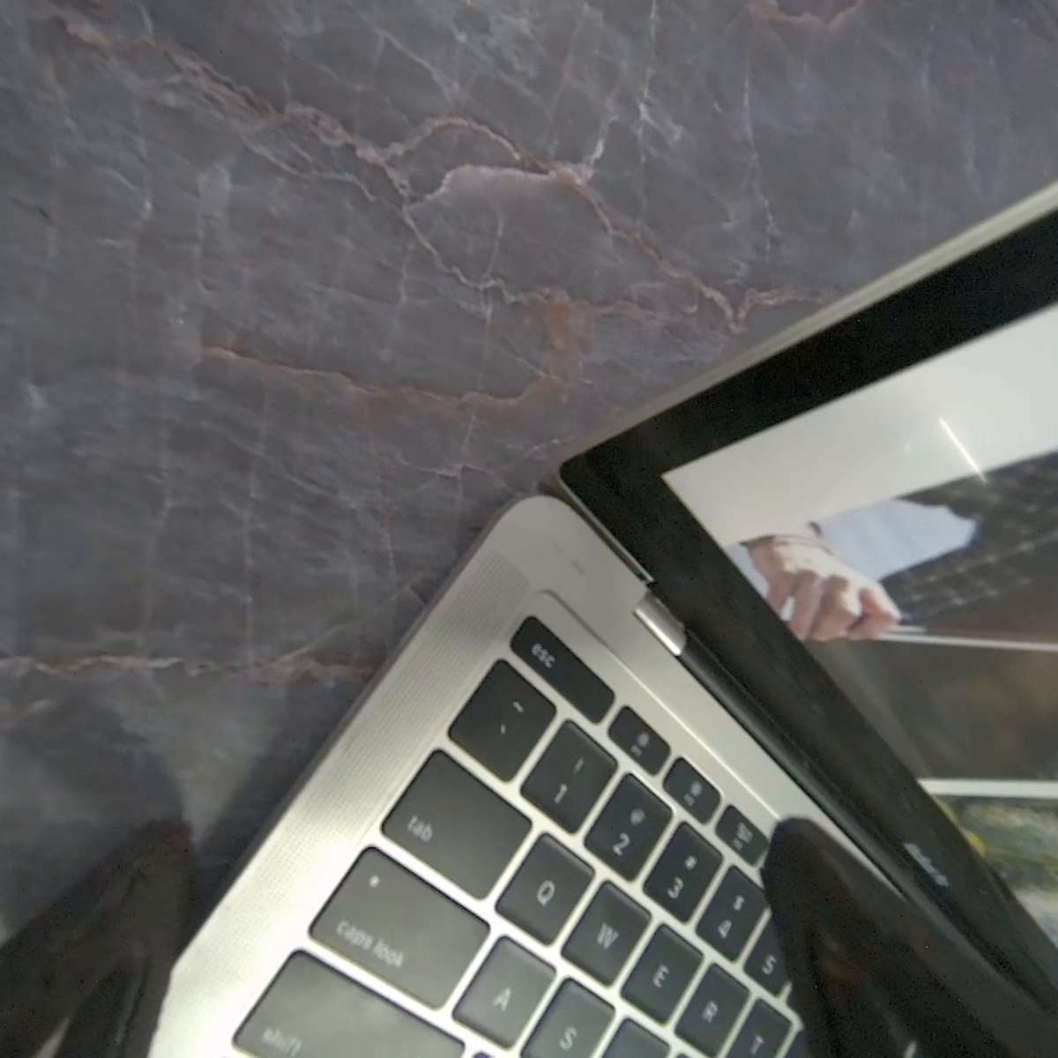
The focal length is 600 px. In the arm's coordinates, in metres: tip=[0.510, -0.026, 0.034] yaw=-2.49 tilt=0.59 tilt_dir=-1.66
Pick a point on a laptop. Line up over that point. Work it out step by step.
Laptop: at (514, 835)
Going straight down, the gripper lands at: (439, 821)
Error right in the image ≈ 0.015 m
Error up in the image ≈ -0.005 m
Image right, in the arm's axes = (cos(yaw), sin(yaw)) = (cos(-2.49), sin(-2.49)) = (-0.795, -0.606)
Image up, in the arm's axes = (-sin(yaw), cos(yaw)) = (0.606, -0.795)
Move = error right × image right + error up × image up = 0.015 × (-0.795, -0.606) + (-0.005) × (0.606, -0.795) = (-0.015, -0.005) m
New position = tip + move = (0.510, -0.026) + (-0.015, -0.005) = (0.495, -0.031) m
Length of the move = √((-0.015)² + (-0.005)²) = 0.016 m
Lined up before moving (within 0.02 m)? 0.016 < 0.02, so yes
